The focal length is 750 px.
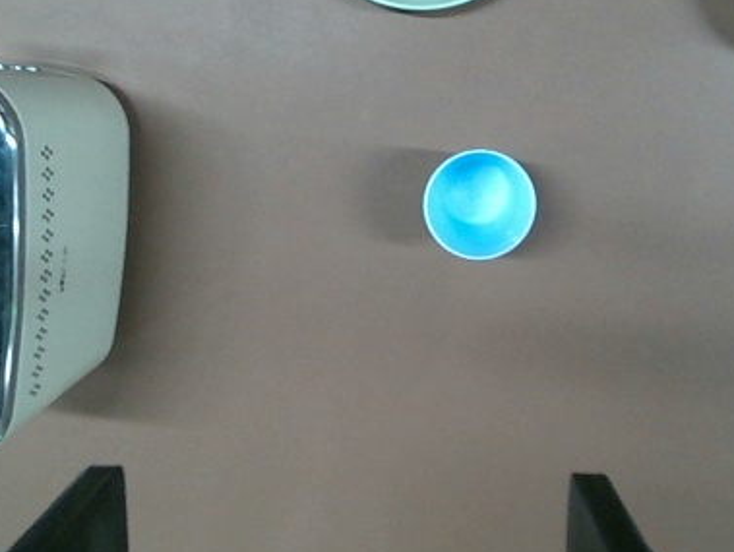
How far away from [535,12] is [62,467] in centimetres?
56.1

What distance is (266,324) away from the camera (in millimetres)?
639

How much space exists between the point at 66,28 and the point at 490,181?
0.360 metres

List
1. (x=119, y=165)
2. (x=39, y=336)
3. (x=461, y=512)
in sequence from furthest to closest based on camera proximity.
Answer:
(x=461, y=512) → (x=119, y=165) → (x=39, y=336)

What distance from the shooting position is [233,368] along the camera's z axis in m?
0.651

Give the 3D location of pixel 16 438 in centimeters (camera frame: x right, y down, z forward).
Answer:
(-31.1, 14.4, 68.5)

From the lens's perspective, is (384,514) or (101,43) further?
(384,514)

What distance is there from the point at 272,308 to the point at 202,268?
0.220 ft

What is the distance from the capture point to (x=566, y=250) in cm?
60.0

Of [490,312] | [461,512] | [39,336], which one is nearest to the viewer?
[39,336]

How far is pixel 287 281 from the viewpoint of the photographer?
629 mm

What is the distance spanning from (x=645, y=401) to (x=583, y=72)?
275mm

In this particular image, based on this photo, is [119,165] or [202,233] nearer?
[119,165]

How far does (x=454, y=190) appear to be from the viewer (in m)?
0.592

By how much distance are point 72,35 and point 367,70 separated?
9.40 inches

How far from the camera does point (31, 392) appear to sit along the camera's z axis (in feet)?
1.660

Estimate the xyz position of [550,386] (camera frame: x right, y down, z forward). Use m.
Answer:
(0.154, 0.091, 0.627)

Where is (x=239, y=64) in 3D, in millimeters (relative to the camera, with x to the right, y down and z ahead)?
(-101, -168, 591)

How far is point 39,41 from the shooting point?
60.2 centimetres

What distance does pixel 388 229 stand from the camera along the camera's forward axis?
611 mm

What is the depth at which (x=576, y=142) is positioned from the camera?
58.0cm

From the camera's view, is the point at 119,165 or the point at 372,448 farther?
the point at 372,448

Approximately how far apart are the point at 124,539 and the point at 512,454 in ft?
1.726
